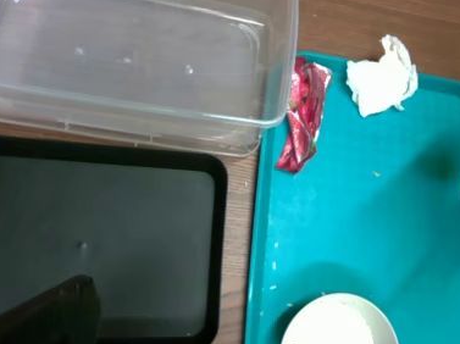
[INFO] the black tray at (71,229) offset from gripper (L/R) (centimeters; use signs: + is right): -21.2
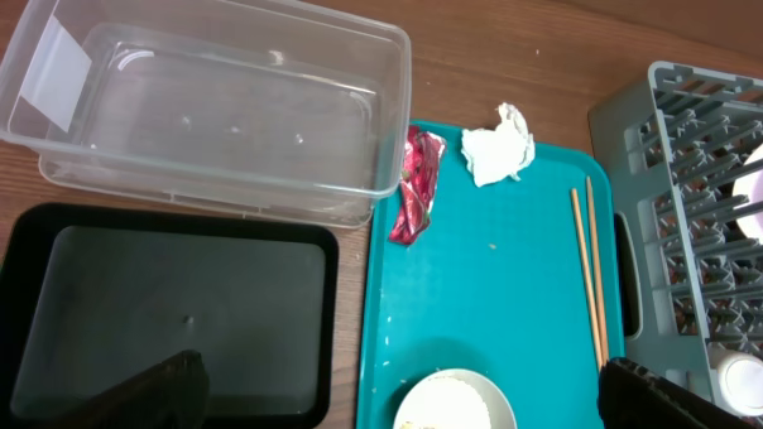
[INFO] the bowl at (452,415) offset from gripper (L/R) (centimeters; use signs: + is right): +4.7
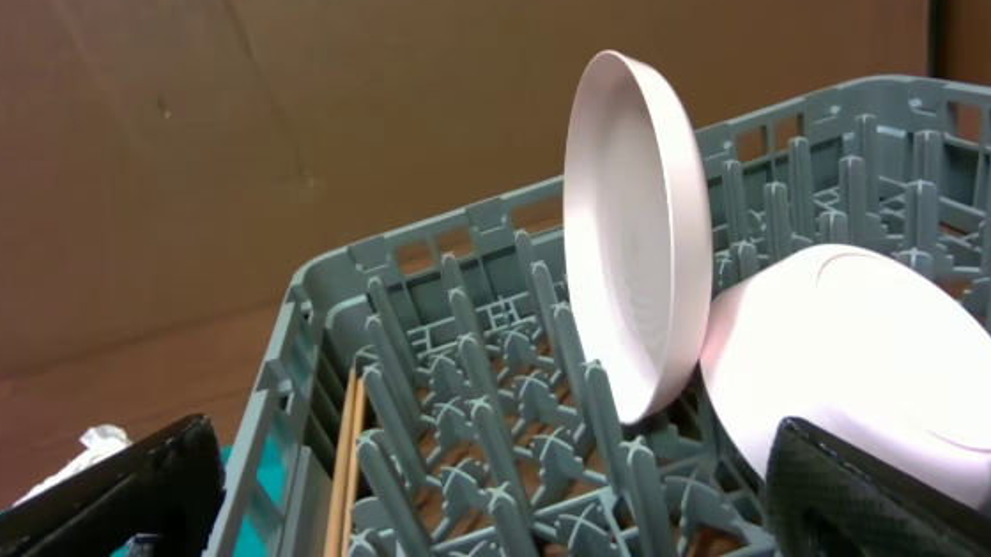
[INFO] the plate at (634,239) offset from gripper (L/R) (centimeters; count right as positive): +8.0
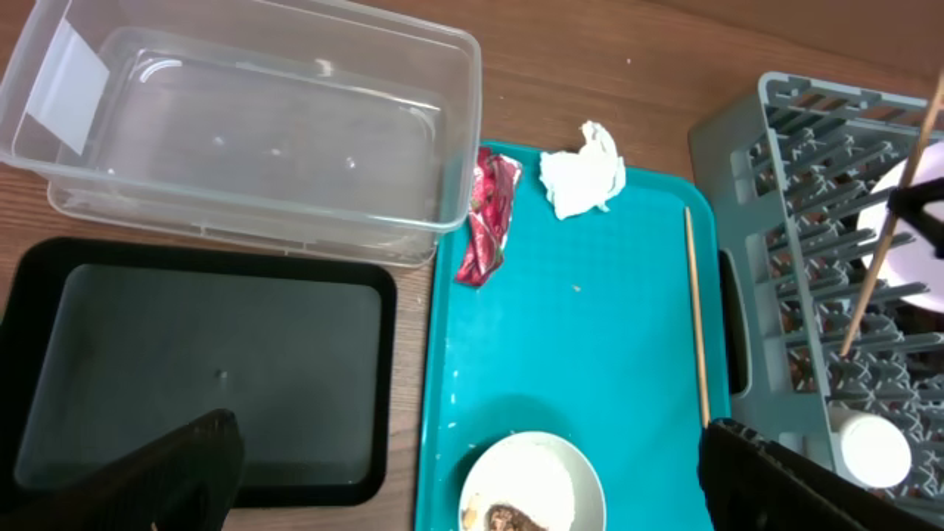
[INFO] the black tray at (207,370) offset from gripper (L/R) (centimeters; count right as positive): -21.2
